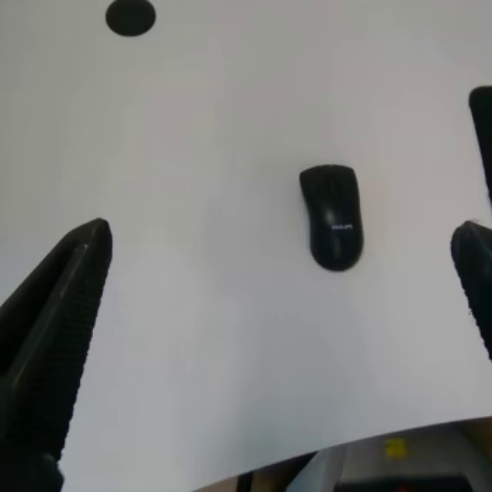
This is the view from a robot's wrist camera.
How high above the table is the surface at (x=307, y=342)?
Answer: It's 0.000 meters up.
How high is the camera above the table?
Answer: The camera is at 0.451 meters.
